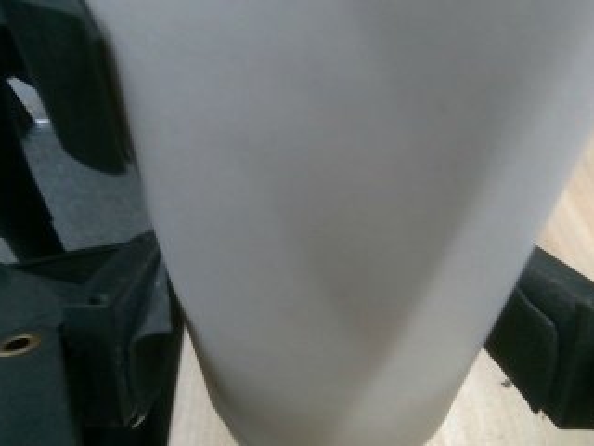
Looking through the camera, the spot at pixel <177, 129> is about two inches away.
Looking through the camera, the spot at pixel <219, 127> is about two inches away.
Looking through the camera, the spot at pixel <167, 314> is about three inches away.
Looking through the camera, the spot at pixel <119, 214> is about forty-three inches away.
